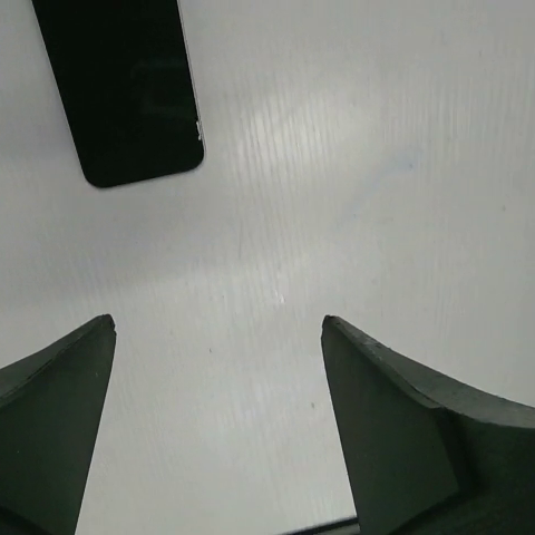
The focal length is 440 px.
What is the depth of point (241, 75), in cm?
23.5
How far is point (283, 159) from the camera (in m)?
0.255
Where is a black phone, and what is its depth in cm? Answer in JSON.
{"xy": [116, 52], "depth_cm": 22.0}
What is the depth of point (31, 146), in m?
0.235
